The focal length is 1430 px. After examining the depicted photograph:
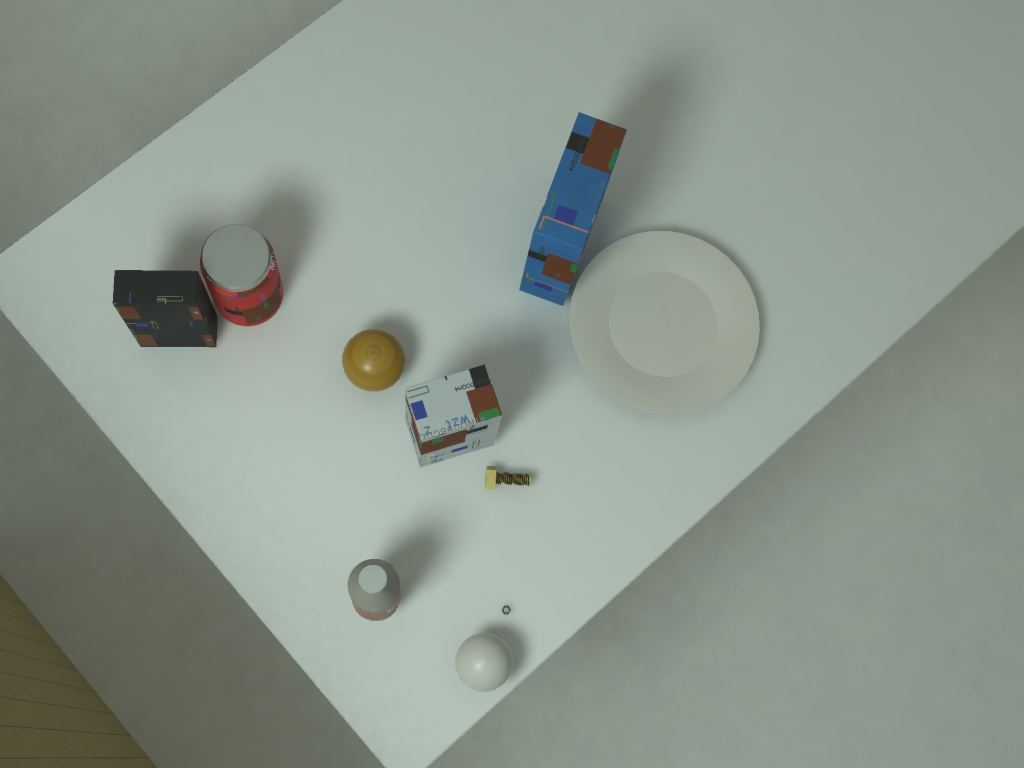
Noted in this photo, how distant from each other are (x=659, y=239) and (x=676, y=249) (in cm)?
2.5

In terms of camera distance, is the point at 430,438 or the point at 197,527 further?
the point at 197,527

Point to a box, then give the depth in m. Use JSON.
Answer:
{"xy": [452, 415], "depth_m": 1.594}

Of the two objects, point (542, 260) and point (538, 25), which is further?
point (538, 25)

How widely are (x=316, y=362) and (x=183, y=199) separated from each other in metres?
0.27

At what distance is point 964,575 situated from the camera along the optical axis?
2.68m

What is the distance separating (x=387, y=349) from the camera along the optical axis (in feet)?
5.59

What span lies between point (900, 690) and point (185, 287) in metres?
1.62

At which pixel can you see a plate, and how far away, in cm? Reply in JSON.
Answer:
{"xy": [664, 322], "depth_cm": 180.5}

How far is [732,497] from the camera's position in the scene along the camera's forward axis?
2.69m

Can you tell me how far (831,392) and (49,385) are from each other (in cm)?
151.3

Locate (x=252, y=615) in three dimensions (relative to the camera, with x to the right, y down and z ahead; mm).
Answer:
(-465, 415, 2569)

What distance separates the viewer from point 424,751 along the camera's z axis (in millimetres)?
1657

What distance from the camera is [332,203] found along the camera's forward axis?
5.963ft

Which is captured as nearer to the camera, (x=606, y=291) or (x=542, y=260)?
(x=542, y=260)

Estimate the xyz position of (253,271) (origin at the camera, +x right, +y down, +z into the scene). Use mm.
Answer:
(-295, -128, 1638)

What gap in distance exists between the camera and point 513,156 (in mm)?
1851

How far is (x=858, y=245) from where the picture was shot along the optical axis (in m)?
1.85

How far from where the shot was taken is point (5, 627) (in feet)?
7.24
